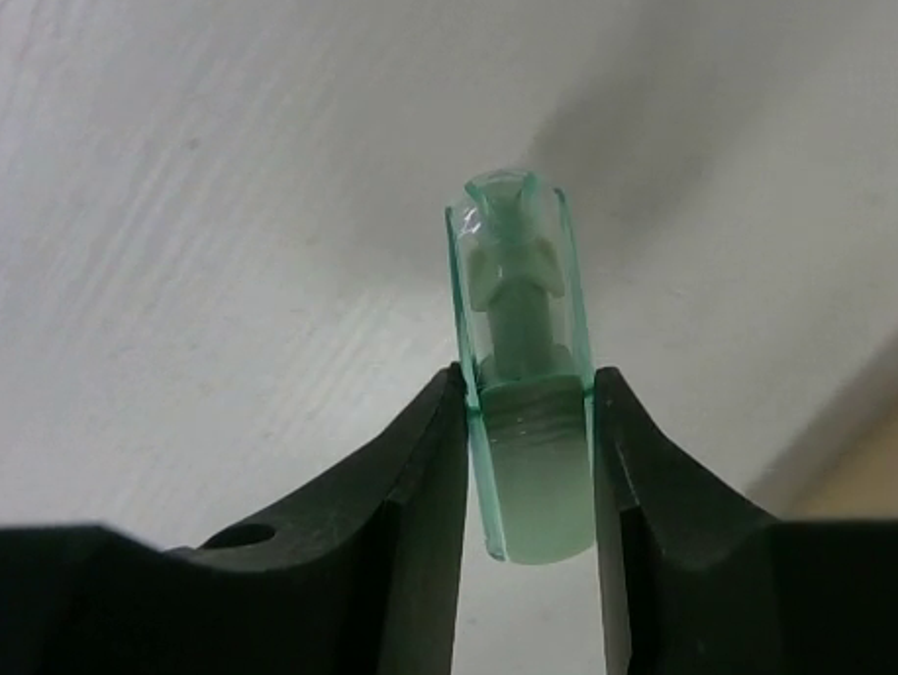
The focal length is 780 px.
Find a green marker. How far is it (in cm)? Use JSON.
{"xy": [528, 367], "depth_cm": 13.9}
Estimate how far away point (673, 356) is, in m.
0.190
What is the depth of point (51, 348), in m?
0.163
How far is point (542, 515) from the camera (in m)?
0.148
